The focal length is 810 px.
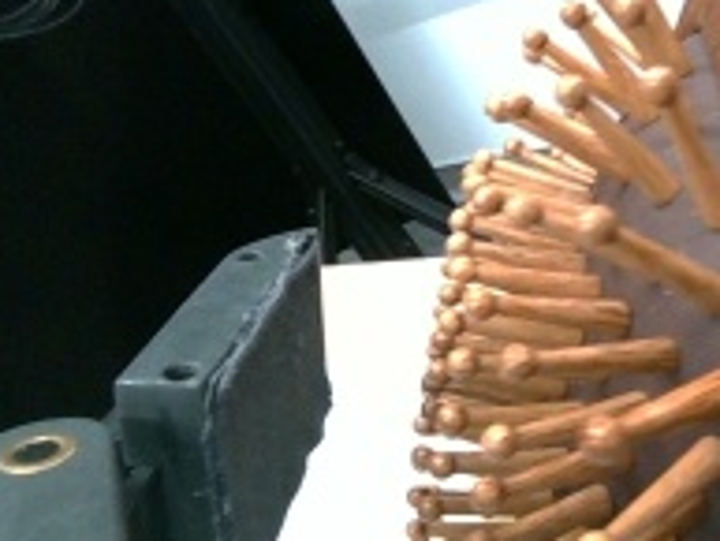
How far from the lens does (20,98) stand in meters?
1.349

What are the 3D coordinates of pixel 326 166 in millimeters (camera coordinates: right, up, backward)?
(-54, 191, -1499)

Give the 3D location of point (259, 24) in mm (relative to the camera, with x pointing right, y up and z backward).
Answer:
(-166, 423, -1418)

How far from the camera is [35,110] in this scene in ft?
4.465

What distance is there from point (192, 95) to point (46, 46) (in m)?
0.248

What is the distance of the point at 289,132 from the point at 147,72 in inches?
10.18

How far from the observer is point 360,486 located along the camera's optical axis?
377 mm

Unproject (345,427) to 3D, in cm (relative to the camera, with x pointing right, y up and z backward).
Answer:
(-0.5, -7.8, -41.6)

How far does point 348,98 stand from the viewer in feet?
4.810

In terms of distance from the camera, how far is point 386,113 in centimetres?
146.2

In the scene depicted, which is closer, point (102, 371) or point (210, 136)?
point (102, 371)

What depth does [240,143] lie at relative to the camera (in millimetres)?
1583

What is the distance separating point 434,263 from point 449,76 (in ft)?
3.899

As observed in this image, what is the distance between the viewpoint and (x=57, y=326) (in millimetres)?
1383

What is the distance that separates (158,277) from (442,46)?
0.680 m

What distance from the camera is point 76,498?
69 mm

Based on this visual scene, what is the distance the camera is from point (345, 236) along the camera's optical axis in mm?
1588

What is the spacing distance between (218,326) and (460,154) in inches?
67.50

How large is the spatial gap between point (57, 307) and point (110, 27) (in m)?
0.471
